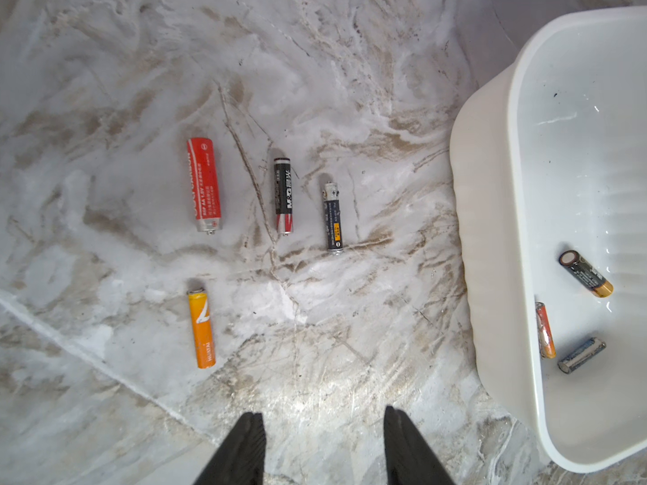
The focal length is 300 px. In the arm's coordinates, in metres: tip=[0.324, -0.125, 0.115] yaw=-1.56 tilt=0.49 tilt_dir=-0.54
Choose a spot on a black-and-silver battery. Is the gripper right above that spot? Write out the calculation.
Black-and-silver battery: at (329, 191)
Spot straight below the gripper: (281, 329)
Offset right in the picture ≈ 0.030 m
Offset up in the picture ≈ 0.083 m
Picture right, in the arm's axes = (cos(yaw), sin(yaw)) = (cos(-1.56), sin(-1.56)) = (0.011, -1.000)
Picture up, in the arm's axes = (-sin(yaw), cos(yaw)) = (1.000, 0.011)
Move = offset right * picture right + offset up * picture up = 0.030 * (0.011, -1.000) + 0.083 * (1.000, 0.011) = (0.083, -0.029) m
Target = tip + move = (0.324, -0.125) + (0.083, -0.029) = (0.407, -0.154) m
Distance to move = sqrt(0.083^2 + (-0.029)^2) = 0.088 m
Lined up (within 0.02 m)? 0.088 >= 0.02, so no
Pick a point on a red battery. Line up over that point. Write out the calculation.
Red battery: at (201, 149)
Spot straight below the gripper: (281, 329)
Offset right in the picture ≈ -0.045 m
Offset up in the picture ≈ 0.100 m
Picture right, in the arm's axes = (cos(yaw), sin(yaw)) = (cos(-1.56), sin(-1.56)) = (0.011, -1.000)
Picture up, in the arm's axes = (-sin(yaw), cos(yaw)) = (1.000, 0.011)
Move = offset right * picture right + offset up * picture up = -0.045 * (0.011, -1.000) + 0.100 * (1.000, 0.011) = (0.100, 0.046) m
Target = tip + move = (0.324, -0.125) + (0.100, 0.046) = (0.424, -0.079) m
Distance to move = sqrt(0.100^2 + 0.046^2) = 0.110 m
Lined up before moving (within 0.02 m)? 0.110 >= 0.02, so no
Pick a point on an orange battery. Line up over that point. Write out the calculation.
Orange battery: at (197, 297)
Spot straight below the gripper: (281, 329)
Offset right in the picture ≈ -0.049 m
Offset up in the picture ≈ 0.024 m
Picture right, in the arm's axes = (cos(yaw), sin(yaw)) = (cos(-1.56), sin(-1.56)) = (0.011, -1.000)
Picture up, in the arm's axes = (-sin(yaw), cos(yaw)) = (1.000, 0.011)
Move = offset right * picture right + offset up * picture up = -0.049 * (0.011, -1.000) + 0.024 * (1.000, 0.011) = (0.023, 0.049) m
Target = tip + move = (0.324, -0.125) + (0.023, 0.049) = (0.347, -0.076) m
Distance to move = sqrt(0.023^2 + 0.049^2) = 0.054 m
Lined up before moving (within 0.02 m)? 0.054 >= 0.02, so no
